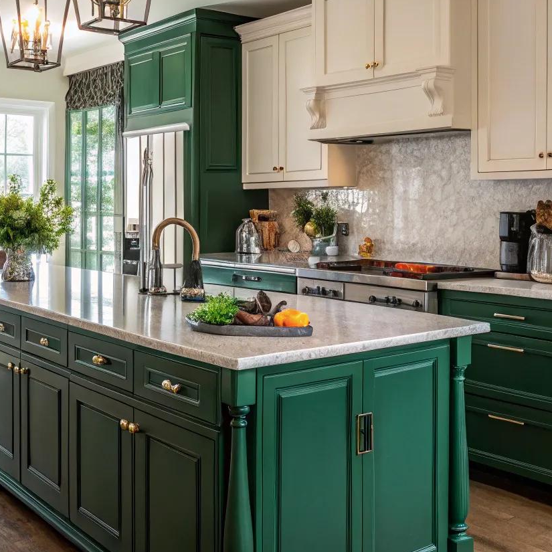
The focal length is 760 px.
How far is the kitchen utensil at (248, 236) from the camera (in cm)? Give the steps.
Edges: (248, 217), (248, 255)
Physical size ≈ 28.1 cm
Size in pixels = 255 - 217 = 38 px
Distance from the camera = focal length · physical size / size in pixels = 760 · 28.1 / 38 = 562.0 cm
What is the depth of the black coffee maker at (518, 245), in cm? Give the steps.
Edges: (516, 211), (516, 273)
Physical size ≈ 31.7 cm
Size in pixels = 273 - 211 = 62 px
Distance from the camera = focal length · physical size / size in pixels = 760 · 31.7 / 62 = 388.6 cm
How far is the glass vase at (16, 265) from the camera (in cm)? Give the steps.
Edges: (18, 247), (18, 282)
Physical size ≈ 17.9 cm
Size in pixels = 282 - 247 = 35 px
Distance from the camera = focal length · physical size / size in pixels = 760 · 17.9 / 35 = 388.7 cm
